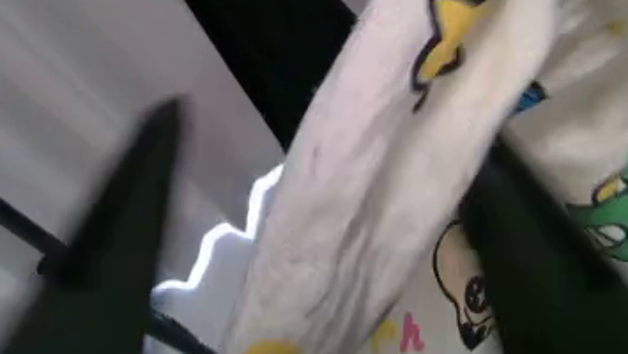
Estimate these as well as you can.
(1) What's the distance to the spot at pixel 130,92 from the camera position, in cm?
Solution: Approx. 115.6 centimetres
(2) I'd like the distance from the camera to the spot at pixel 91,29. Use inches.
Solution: Approx. 40.9 inches
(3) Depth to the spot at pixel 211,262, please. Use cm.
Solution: Approx. 147.2 centimetres
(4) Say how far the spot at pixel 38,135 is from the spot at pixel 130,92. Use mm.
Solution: Approx. 200 millimetres
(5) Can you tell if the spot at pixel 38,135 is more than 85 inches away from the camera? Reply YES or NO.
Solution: NO
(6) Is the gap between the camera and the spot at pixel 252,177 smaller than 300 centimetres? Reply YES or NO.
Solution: YES
